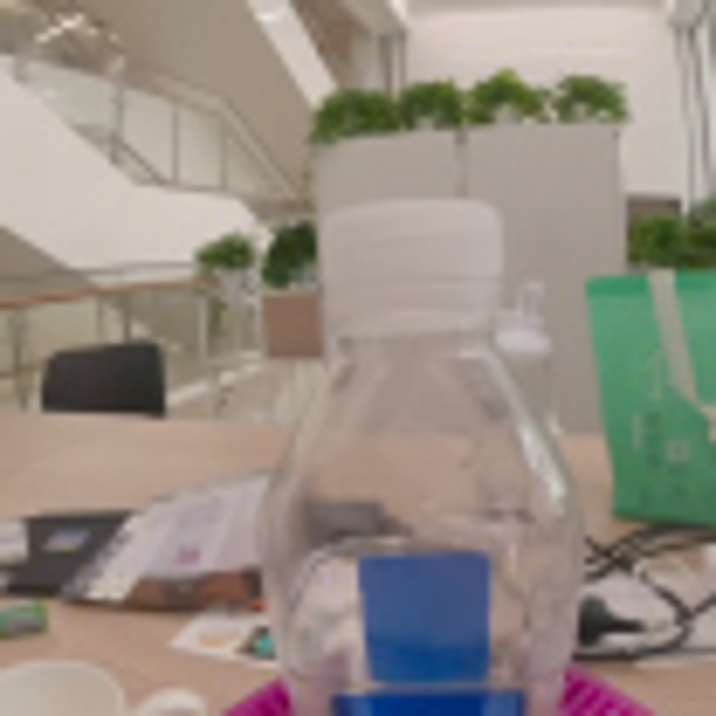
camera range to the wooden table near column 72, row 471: 86 centimeters
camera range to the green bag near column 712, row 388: 50 centimeters
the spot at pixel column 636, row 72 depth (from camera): 657 centimeters
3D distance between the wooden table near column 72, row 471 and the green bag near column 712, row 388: 88 centimeters
